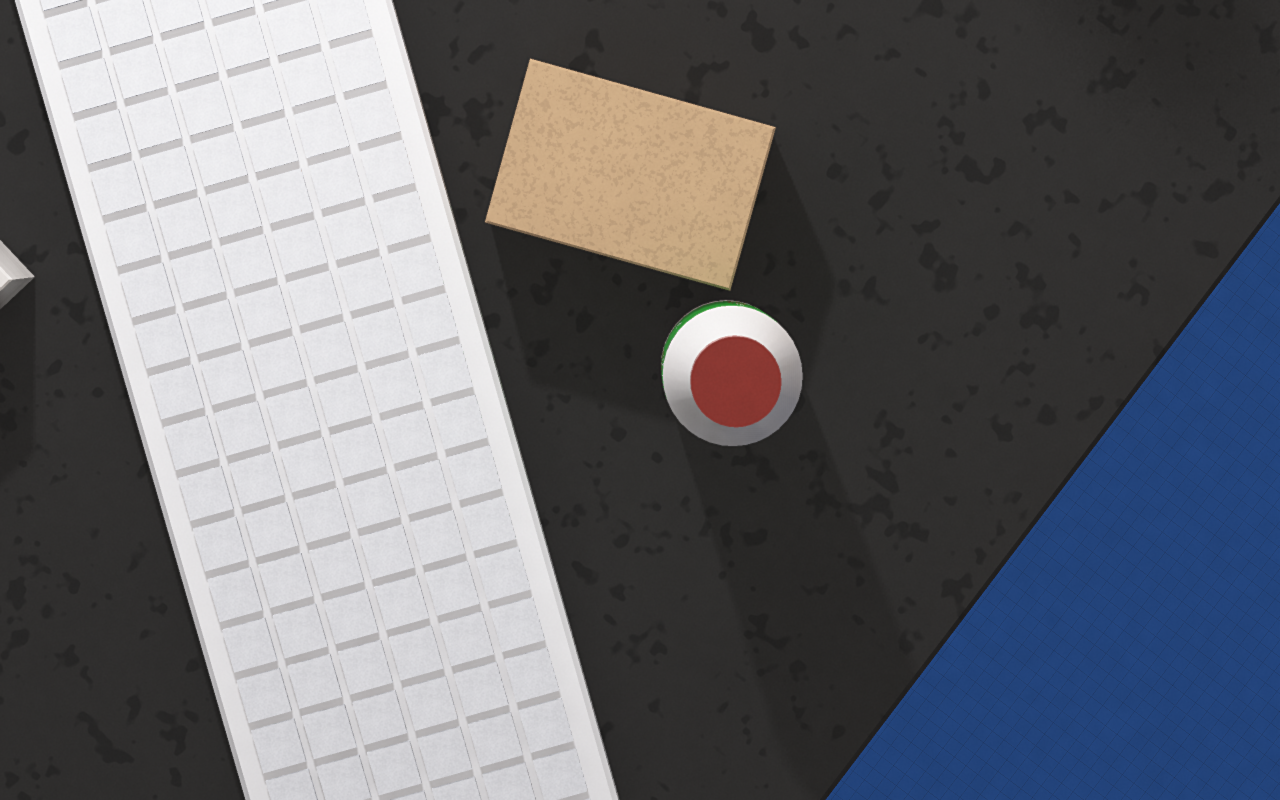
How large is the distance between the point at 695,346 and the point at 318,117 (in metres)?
0.179

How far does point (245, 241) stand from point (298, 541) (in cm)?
11.0

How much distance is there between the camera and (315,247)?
135.4 centimetres

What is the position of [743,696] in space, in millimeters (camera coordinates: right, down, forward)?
(38, 108, 1380)

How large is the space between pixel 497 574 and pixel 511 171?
14.8cm

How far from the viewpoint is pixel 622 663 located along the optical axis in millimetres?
1379

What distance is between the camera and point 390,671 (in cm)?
136.5

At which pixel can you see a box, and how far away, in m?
(630, 174), 1.322 m

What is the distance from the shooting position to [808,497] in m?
1.377

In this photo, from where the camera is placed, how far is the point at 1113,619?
2296mm

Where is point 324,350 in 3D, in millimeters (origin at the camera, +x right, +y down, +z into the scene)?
(-113, -18, 1356)

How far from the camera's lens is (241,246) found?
53.32 inches

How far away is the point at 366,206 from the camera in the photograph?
135.4 centimetres

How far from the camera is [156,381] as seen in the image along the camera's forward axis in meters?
1.357

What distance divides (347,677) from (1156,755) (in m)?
1.034
